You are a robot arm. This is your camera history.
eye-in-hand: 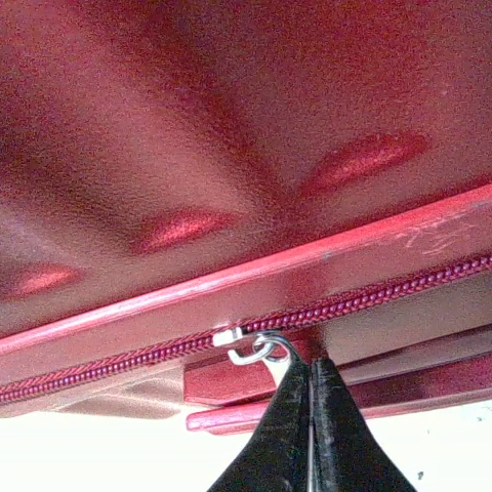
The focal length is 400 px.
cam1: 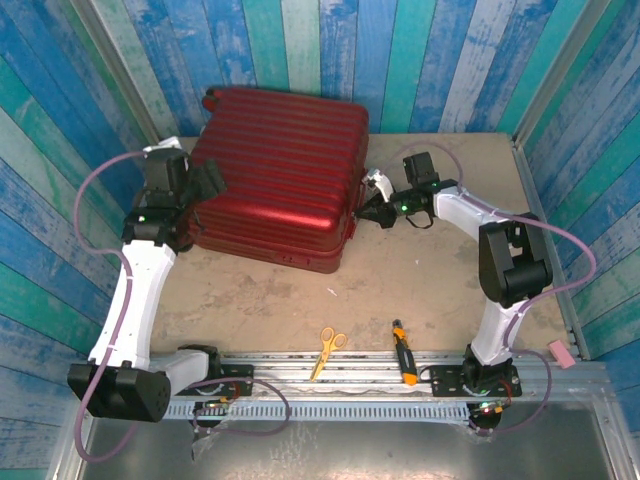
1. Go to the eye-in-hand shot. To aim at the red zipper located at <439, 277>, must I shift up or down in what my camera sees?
Looks like up.
